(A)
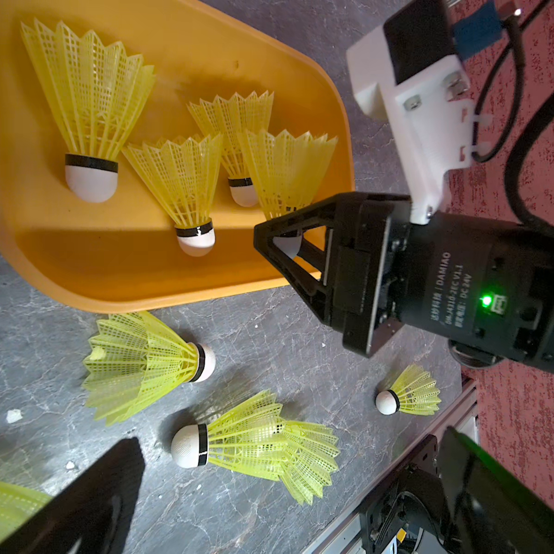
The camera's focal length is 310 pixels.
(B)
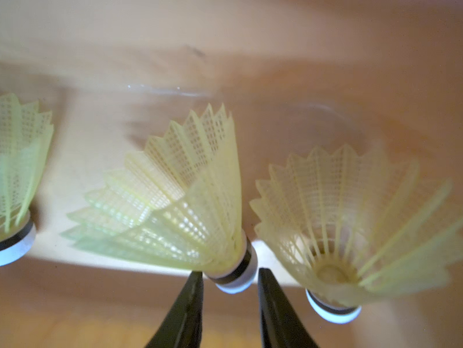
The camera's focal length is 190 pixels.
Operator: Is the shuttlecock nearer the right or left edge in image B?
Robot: Left.
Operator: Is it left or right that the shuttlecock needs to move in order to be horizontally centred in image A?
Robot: Right.
